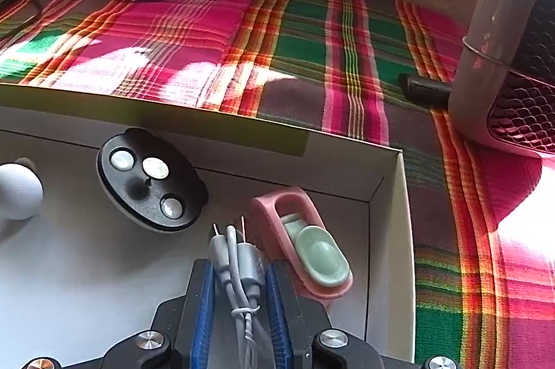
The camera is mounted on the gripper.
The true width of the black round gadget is 46 millimetres.
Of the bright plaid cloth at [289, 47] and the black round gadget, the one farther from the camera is the bright plaid cloth.
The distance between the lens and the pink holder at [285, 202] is 130 millimetres.
